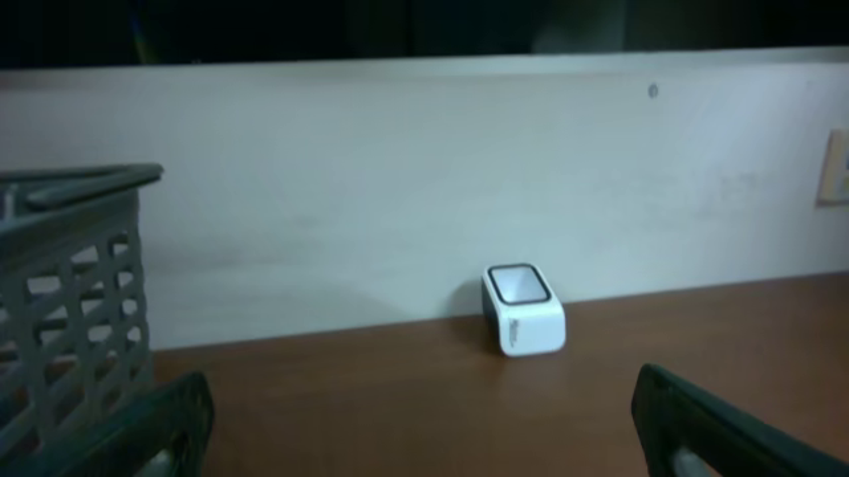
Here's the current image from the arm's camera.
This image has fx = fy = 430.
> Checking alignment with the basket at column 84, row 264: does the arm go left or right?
Left
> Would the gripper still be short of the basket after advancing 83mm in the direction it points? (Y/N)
Y
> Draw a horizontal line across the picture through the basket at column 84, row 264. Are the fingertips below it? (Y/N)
Y
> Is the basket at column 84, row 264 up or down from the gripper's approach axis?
Down
